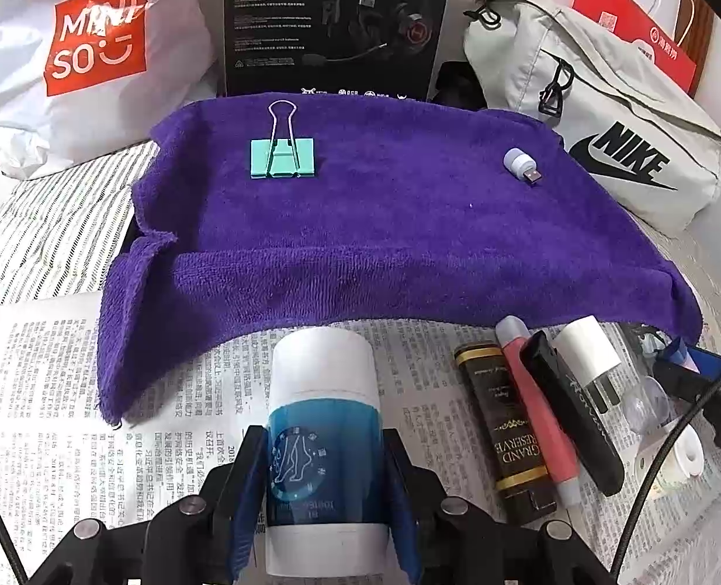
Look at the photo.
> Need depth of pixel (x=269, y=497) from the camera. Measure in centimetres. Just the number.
8.4
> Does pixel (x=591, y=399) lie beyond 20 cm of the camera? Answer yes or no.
No.
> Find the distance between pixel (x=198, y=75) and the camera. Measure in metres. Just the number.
0.269
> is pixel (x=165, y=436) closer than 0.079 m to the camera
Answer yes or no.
No.
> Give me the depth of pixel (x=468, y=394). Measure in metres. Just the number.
0.143
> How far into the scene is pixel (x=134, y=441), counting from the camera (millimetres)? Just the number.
105
